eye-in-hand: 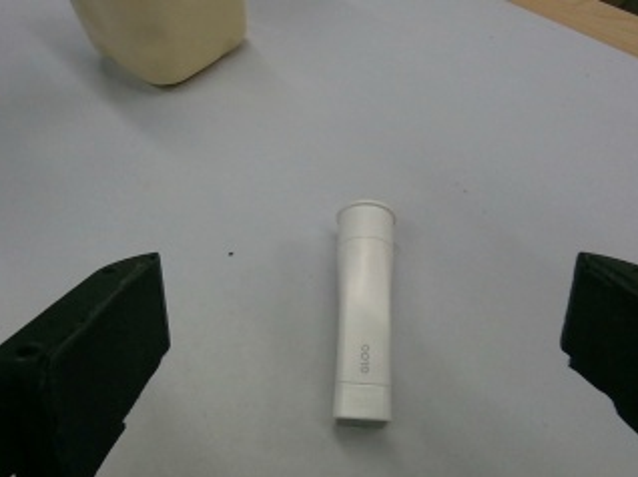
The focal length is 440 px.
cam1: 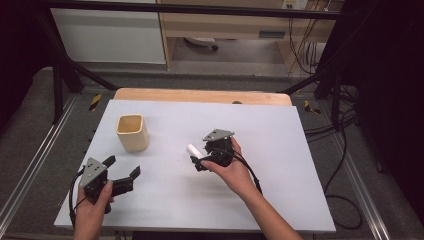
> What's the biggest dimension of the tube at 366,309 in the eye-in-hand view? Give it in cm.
Around 8.8 centimeters long.
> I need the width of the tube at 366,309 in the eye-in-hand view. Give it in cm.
I'd put it at 2.0 centimeters.
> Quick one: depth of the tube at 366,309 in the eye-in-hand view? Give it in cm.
Around 16.4 centimeters.
